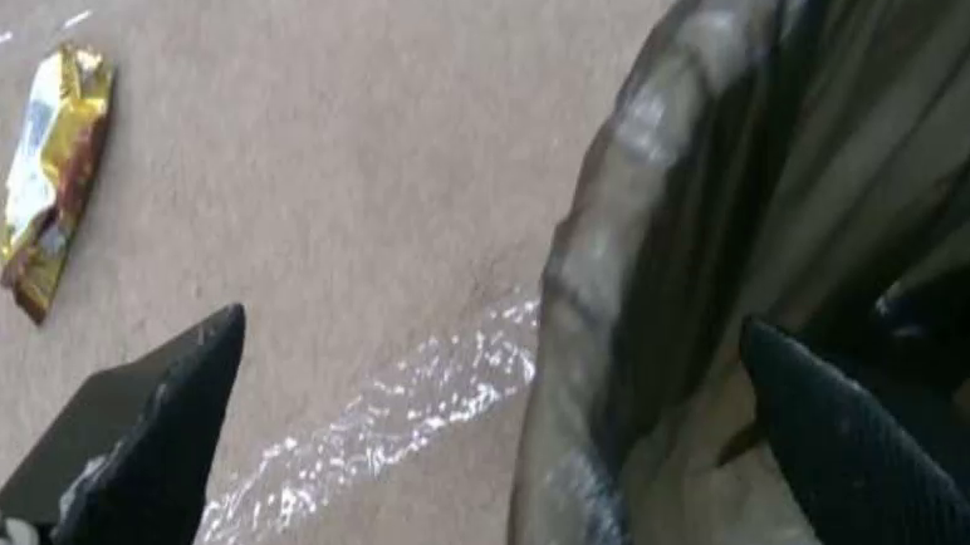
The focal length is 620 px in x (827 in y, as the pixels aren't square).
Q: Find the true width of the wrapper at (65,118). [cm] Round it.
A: 6 centimeters
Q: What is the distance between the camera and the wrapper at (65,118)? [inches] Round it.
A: 19 inches
